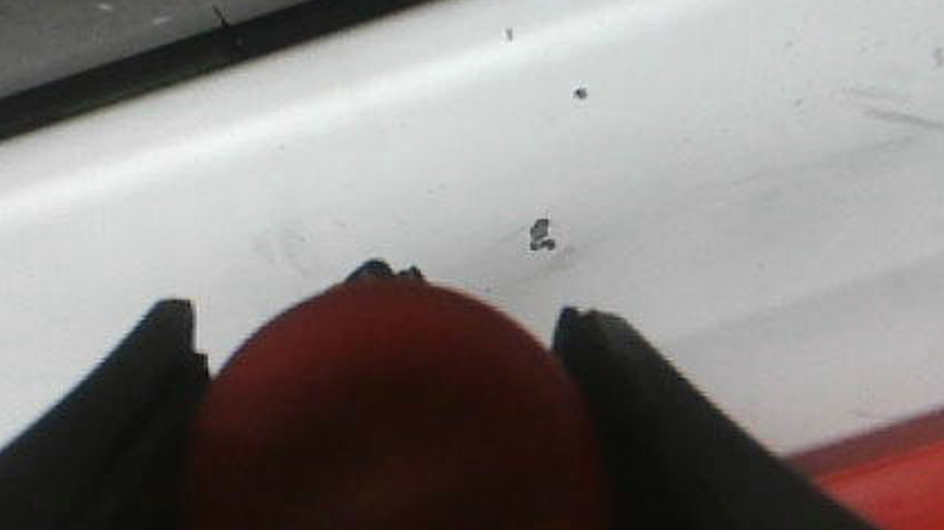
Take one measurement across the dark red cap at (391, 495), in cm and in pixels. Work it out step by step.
Actual span: about 3.7 cm
Edge pixels: (184, 495), (602, 495)
Span in the image = 602 - 184 = 418 px
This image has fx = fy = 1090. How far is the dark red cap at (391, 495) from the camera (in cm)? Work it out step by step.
Depth = focal length * actual span / span in the image = 1090 * 3.7 / 418 = 9.6 cm
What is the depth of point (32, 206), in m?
0.27
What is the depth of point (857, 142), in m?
0.26
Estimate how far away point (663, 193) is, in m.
0.26
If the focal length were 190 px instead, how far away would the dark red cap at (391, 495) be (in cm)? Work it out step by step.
Depth = focal length * actual span / span in the image = 190 * 3.7 / 418 = 1.7 cm
